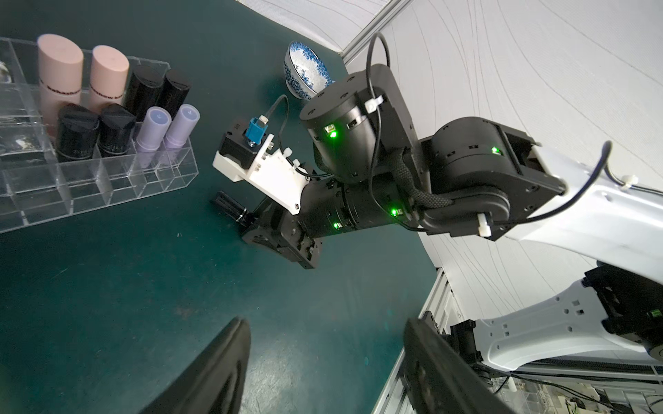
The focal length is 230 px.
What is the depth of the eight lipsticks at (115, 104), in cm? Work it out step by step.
True size: about 7.5 cm
Opposite edges: (112, 156), (120, 52)
Apparent size = sqrt((120 - 112)^2 + (156 - 52)^2) = 104 px
Distance from the camera = focal length * true size / apparent size = 230 * 7.5 / 104 = 16.6 cm
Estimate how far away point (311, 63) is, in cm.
49.2
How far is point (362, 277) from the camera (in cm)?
44.4
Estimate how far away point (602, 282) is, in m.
0.272
